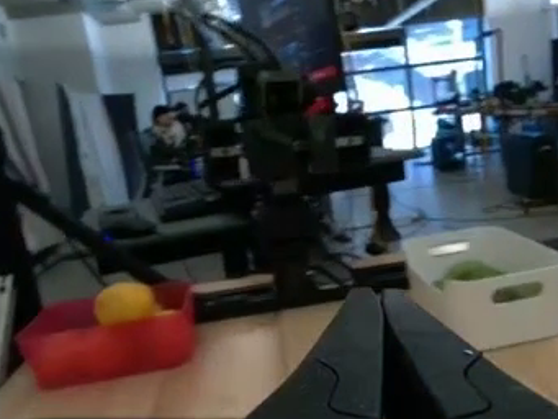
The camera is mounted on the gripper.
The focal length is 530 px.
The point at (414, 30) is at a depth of 5.28 meters.
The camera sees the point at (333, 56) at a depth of 1.08 meters.
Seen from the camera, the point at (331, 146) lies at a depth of 0.58 meters.
